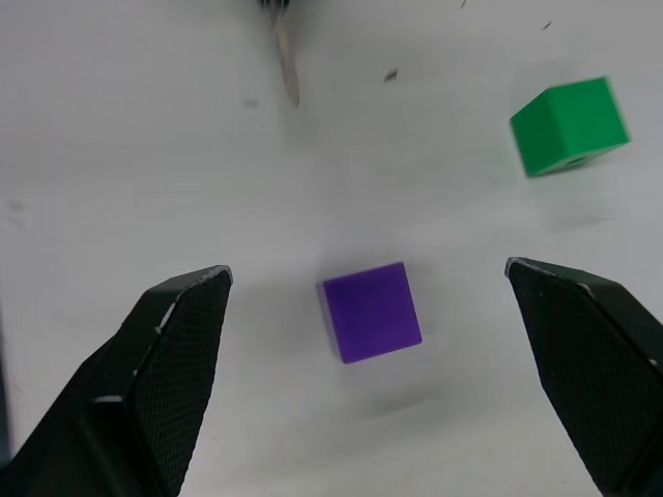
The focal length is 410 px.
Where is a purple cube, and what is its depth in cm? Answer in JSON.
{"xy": [371, 318], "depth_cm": 13.6}
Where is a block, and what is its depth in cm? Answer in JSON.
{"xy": [572, 124], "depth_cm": 15.2}
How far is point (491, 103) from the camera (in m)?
0.178
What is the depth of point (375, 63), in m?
0.171
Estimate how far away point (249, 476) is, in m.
0.126
